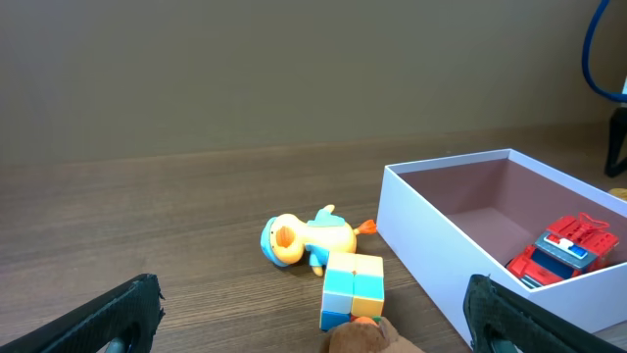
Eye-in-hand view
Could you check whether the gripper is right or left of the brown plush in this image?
Left
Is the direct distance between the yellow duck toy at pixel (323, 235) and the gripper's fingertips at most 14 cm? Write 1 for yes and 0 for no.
0
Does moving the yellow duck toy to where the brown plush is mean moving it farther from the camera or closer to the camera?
Closer
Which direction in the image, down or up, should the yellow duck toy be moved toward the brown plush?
Down
